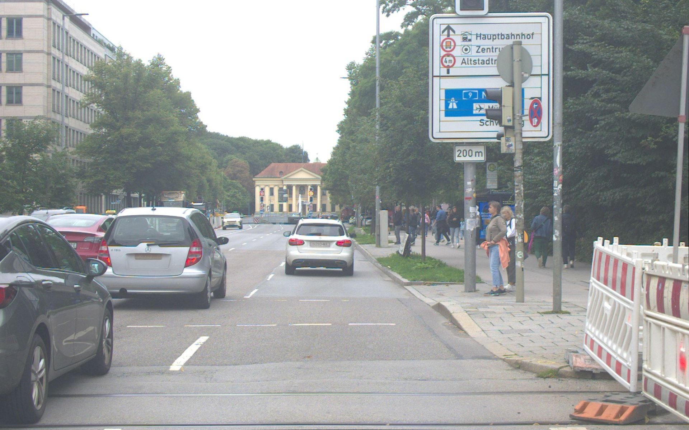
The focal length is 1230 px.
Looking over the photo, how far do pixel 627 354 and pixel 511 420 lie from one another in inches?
46.9

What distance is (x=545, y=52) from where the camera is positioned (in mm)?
23219

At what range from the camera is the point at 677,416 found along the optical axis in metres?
8.02

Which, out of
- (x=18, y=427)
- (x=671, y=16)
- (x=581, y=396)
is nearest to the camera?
(x=18, y=427)

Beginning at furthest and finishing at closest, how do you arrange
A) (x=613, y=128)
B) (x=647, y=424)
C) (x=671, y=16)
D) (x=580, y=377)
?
(x=613, y=128), (x=671, y=16), (x=580, y=377), (x=647, y=424)

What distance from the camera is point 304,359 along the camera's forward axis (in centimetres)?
1200

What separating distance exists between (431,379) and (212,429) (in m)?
2.92

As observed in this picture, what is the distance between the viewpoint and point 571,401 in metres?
9.52

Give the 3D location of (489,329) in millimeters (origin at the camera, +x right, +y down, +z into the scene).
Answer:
(1767, 1420, 14754)

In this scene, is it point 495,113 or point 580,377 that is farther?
point 495,113

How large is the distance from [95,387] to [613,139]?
21289mm

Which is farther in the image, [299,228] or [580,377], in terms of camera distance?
[299,228]

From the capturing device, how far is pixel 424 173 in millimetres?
34261

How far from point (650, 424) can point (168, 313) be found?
10.6 meters

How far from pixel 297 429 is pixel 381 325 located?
742 cm

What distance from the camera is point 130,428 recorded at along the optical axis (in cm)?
843

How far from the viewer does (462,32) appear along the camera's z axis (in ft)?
76.8

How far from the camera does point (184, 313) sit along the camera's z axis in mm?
17941

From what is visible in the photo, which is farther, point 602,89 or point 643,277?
point 602,89

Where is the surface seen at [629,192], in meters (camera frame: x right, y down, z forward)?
(6.94, -0.44, 29.67)

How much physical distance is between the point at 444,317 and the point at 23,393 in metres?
9.85

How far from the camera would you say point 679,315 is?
8100mm

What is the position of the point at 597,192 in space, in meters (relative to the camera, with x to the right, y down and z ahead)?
(6.86, -0.47, 33.04)
